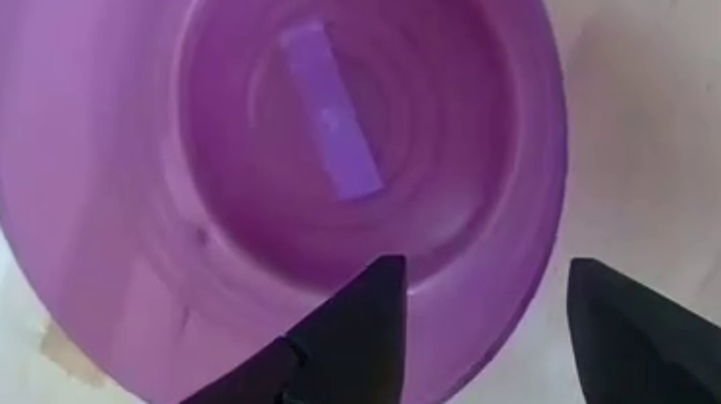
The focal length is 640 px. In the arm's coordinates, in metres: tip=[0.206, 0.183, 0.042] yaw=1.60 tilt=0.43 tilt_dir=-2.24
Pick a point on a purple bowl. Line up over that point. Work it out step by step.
Purple bowl: pixel (264, 123)
Where the gripper would land: (533, 260)
Offset right in the picture ≈ -0.065 m
Offset up in the picture ≈ 0.032 m
Picture right, in the arm's axes = (cos(yaw), sin(yaw)) = (cos(1.60), sin(1.60)) = (-0.029, 1.000)
Picture up, in the arm's axes = (-sin(yaw), cos(yaw)) = (-1.000, -0.029)
Move = offset right × picture right + offset up × picture up = -0.065 × (-0.029, 1.000) + 0.032 × (-1.000, -0.029) = (-0.030, -0.066) m
Goal = tip + move = (0.206, 0.183) + (-0.030, -0.066) = (0.176, 0.117) m
Distance to move = √((-0.030)² + (-0.066)²) = 0.072 m
Lined up before the move (within 0.02 m)? 0.072 ≥ 0.02, so no
